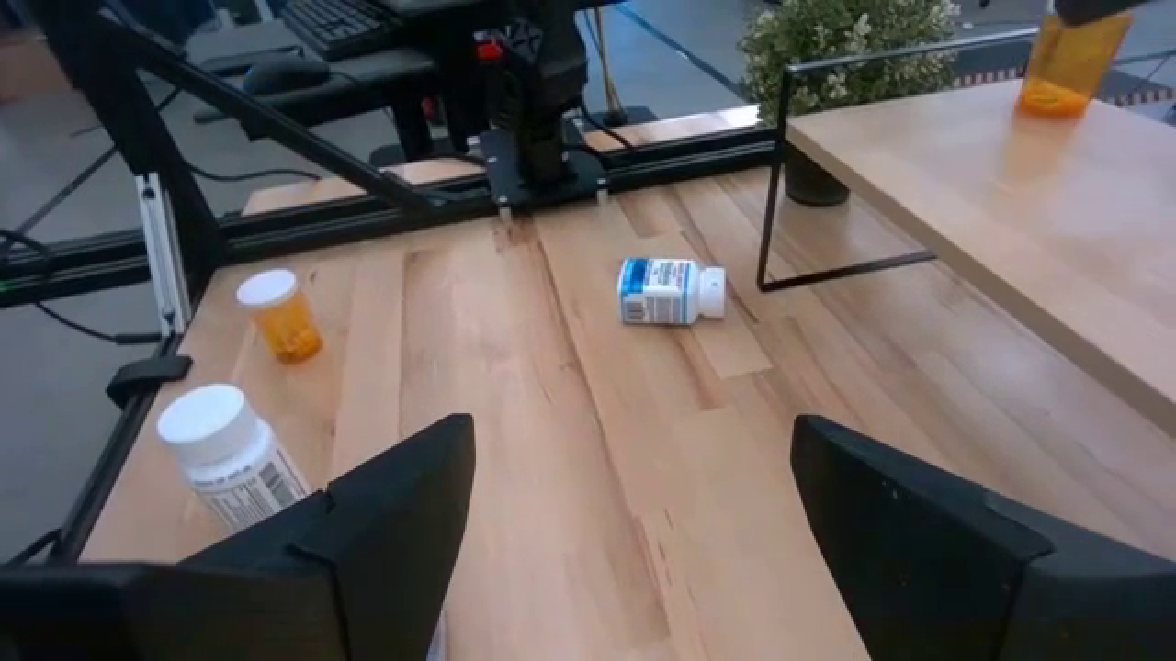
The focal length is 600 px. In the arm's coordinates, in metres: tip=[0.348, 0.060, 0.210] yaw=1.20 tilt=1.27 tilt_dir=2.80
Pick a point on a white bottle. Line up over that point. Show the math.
White bottle: pixel (247, 480)
Going straight down, the gripper lands: below the picture
Offset right in the picture ≈ -0.212 m
Offset up in the picture ≈ 0.131 m
Picture right, in the arm's axes = (cos(yaw), sin(yaw)) = (cos(1.20), sin(1.20)) = (0.362, 0.932)
Picture up, in the arm's axes = (-sin(yaw), cos(yaw)) = (-0.932, 0.362)
Move = offset right × picture right + offset up × picture up = -0.212 × (0.362, 0.932) + 0.131 × (-0.932, 0.362) = (-0.199, -0.150) m
Goal = tip + move = (0.348, 0.060) + (-0.199, -0.150) = (0.149, -0.090) m
Length of the move = √((-0.199)² + (-0.150)²) = 0.249 m
Lined up already (within 0.02 m)? 0.249 ≥ 0.02, so no
